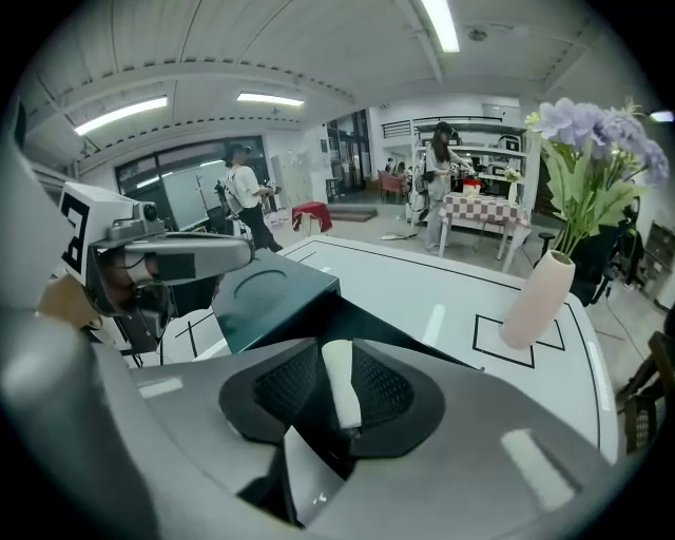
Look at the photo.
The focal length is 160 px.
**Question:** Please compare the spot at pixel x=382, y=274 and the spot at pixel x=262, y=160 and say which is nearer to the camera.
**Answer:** The spot at pixel x=382, y=274.

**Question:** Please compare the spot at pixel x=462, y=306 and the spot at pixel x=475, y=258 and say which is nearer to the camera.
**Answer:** The spot at pixel x=462, y=306.

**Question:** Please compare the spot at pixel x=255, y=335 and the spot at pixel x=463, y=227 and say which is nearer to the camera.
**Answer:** The spot at pixel x=255, y=335.

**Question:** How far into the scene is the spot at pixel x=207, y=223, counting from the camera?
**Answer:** 3.32 m.

